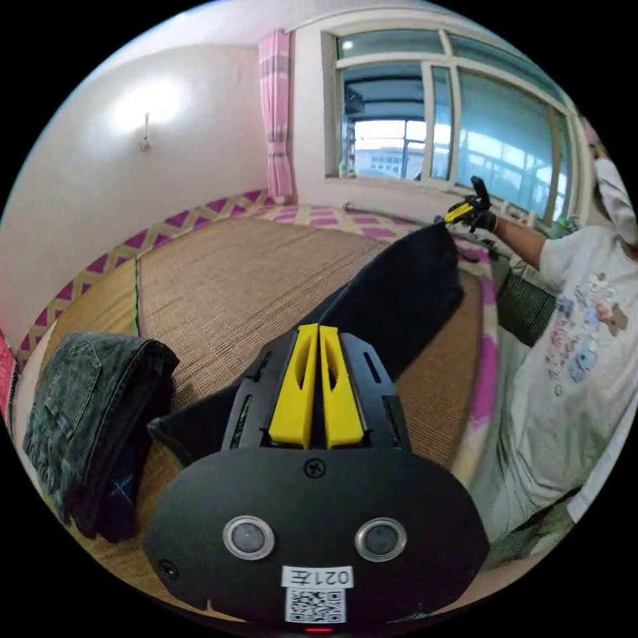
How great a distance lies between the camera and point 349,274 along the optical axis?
655 mm

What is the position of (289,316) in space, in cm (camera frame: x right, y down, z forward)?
(-9.5, -2.0, 50.2)

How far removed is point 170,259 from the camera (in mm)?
936

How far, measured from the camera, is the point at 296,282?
0.620 m

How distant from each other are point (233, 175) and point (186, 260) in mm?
1498

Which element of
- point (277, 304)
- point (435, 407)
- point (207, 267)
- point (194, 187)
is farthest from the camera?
point (194, 187)

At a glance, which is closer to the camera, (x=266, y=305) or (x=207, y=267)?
(x=266, y=305)

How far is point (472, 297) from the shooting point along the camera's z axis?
556 mm

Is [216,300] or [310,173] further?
[310,173]

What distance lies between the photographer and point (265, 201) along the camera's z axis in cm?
204.0

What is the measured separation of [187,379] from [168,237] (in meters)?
1.928

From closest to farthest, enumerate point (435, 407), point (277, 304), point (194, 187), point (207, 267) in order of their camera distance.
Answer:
1. point (435, 407)
2. point (277, 304)
3. point (207, 267)
4. point (194, 187)

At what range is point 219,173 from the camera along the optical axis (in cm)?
144.8

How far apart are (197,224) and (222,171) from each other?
66.2 centimetres

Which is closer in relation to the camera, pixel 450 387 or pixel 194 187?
pixel 450 387

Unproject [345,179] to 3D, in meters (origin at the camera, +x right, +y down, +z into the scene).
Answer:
(0.205, -1.413, 1.504)

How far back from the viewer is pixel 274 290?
0.594 meters

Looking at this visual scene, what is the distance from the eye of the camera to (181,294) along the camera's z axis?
611 mm

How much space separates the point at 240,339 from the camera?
1.471 feet

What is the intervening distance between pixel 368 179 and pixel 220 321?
5.708 feet

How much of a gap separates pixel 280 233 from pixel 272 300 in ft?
2.229

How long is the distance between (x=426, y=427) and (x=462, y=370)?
0.578ft

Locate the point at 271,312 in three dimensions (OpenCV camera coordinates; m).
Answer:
(-0.151, -0.034, 0.518)
